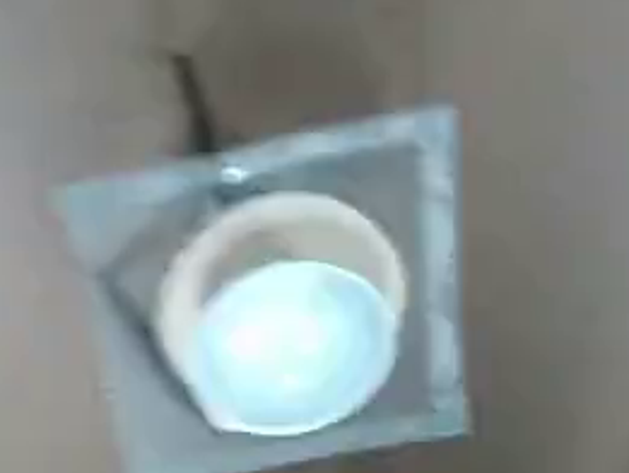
1. Check whether the distance from the camera to the crucible near 280,317 exceeds 70 cm. Reply YES or NO.
NO
2. Check whether the distance from the camera to pixel 483,126 exceeds 100 cm. Reply YES or NO.
NO
3. Check whether the distance from the camera to pixel 418,285 exceeds 13 cm. Reply YES or NO.
YES
4. Check whether the distance from the camera to pixel 324,150 exceeds 17 cm. Reply YES or NO.
YES
5. Check whether the distance from the camera to pixel 360,370 exceeds 70 cm. Reply YES or NO.
NO
6. Check whether the distance from the camera to pixel 586,462 exceeds 30 cm. Reply YES or NO.
YES
7. i need the depth for pixel 172,59
40.8 cm, roughly.
